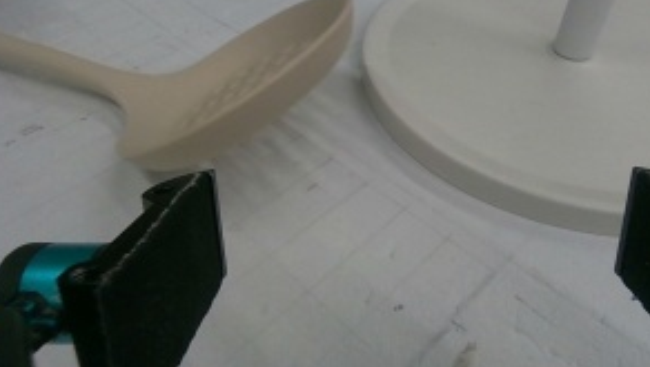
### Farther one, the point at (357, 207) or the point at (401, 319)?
the point at (357, 207)

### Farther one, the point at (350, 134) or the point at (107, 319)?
the point at (350, 134)

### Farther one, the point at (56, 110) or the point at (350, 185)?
the point at (56, 110)

